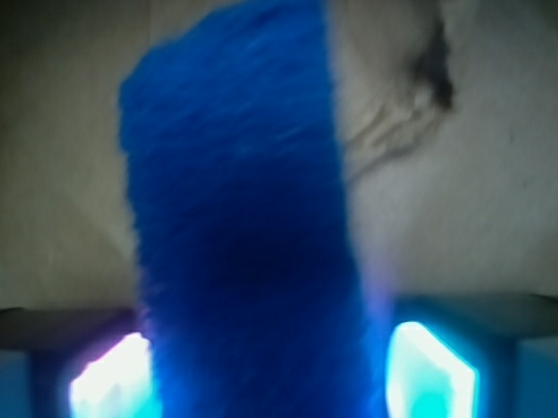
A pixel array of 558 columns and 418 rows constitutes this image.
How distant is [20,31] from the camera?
0.221ft

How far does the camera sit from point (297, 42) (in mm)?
62

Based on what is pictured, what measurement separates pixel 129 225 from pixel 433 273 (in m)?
0.057

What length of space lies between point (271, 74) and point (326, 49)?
0.036ft

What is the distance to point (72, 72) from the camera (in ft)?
0.218

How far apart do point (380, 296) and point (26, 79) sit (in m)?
0.084

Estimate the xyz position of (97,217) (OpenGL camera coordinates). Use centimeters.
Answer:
(-3.5, -0.2, -6.5)

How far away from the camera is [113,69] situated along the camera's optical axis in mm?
66

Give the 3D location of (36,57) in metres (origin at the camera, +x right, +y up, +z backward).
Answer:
(-0.051, 0.032, -0.067)

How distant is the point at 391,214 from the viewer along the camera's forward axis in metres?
0.064

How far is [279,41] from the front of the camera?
0.063m

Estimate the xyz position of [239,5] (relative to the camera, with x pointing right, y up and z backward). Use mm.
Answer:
(-7, 38, -64)

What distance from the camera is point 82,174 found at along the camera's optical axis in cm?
6.6

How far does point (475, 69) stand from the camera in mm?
62

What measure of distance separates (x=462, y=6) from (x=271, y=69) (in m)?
0.036

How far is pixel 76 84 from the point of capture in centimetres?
6.6

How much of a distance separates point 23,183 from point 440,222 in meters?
0.082
